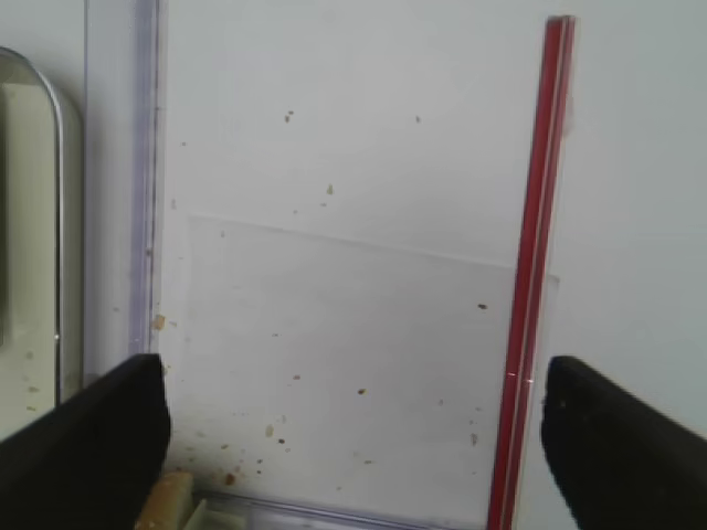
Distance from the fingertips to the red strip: 12.5 cm.
